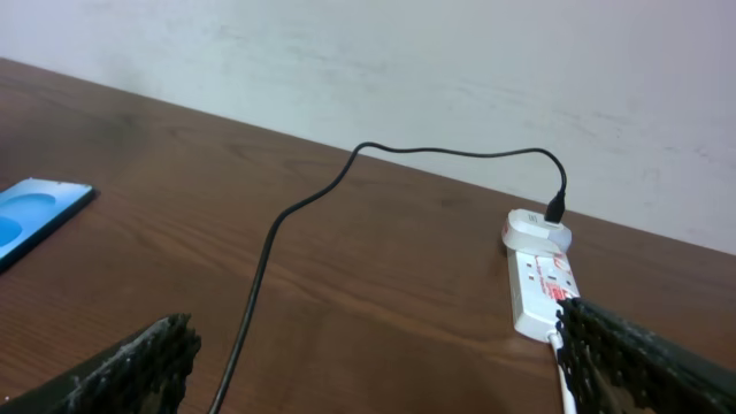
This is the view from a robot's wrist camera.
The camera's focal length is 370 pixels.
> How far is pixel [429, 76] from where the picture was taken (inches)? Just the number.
22.1
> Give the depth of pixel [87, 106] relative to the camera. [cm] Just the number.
62.3
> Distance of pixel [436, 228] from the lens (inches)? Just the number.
18.6
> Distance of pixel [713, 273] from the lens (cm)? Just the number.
49.0
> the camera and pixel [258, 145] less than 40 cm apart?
nope
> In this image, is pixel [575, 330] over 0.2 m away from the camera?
nope
